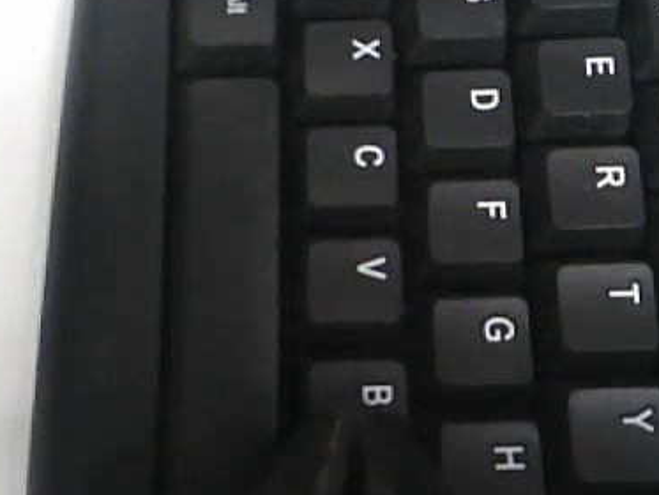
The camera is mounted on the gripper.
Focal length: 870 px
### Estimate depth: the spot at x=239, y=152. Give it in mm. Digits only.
142

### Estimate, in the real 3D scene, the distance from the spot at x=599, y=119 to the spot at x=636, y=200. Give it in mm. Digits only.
15

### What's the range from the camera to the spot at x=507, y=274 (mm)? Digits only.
135

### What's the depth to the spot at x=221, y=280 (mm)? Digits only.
136

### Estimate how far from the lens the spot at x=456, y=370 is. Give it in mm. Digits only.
130

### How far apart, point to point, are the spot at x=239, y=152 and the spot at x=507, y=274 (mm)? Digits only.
47

